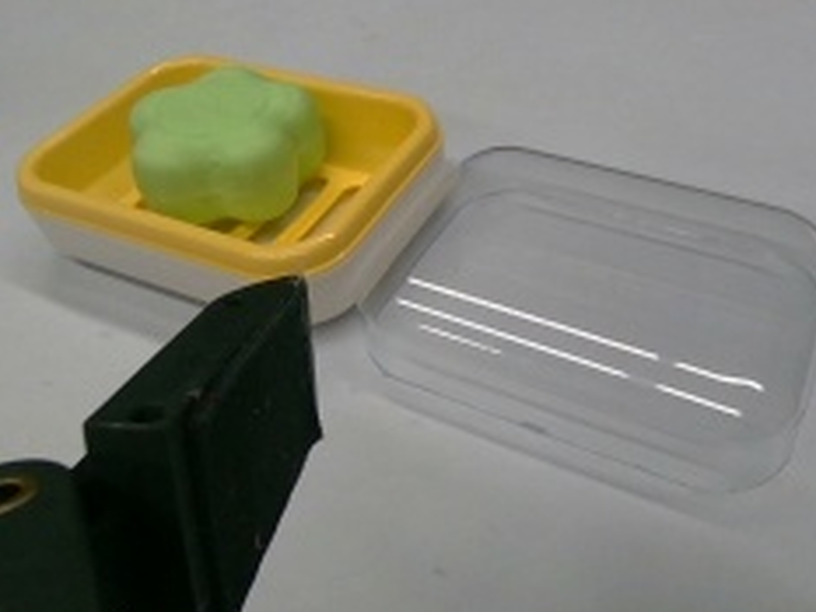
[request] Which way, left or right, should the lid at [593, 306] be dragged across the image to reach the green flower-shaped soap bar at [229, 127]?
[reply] left
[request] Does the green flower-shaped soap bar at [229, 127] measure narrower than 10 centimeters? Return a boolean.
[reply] True
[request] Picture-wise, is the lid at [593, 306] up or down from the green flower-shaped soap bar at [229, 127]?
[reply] down
